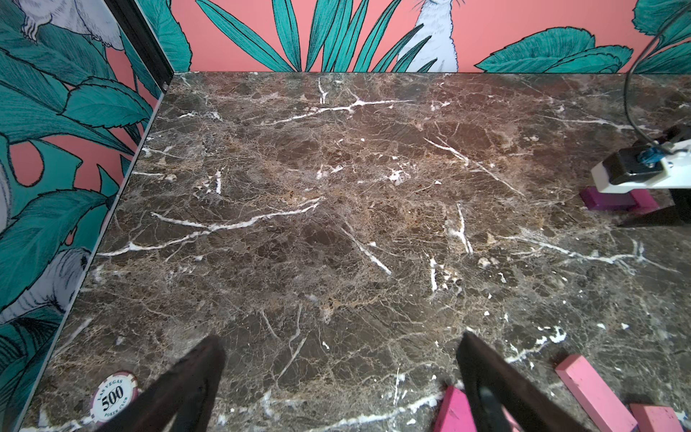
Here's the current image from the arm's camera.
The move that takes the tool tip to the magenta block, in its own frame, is 10.6cm right, 17.4cm down and 6.0cm forward.
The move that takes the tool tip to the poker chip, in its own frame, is 22.0cm left, 16.9cm down and 7.2cm forward.
